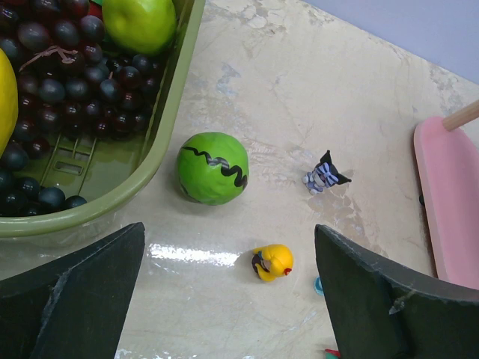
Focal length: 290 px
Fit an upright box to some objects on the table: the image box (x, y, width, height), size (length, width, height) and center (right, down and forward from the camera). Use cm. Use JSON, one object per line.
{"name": "green ball", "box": [177, 132, 72, 73], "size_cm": [7.1, 6.8, 8.1], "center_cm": [-3.6, -0.4, 32.3]}
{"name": "small cartoon figurine", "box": [251, 245, 42, 37], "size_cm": [3.7, 2.7, 5.5], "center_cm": [3.4, 9.6, 32.9]}
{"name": "small cartoon figurine", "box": [302, 150, 49, 45], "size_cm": [4.8, 2.6, 5.3], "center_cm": [11.2, -0.3, 40.4]}

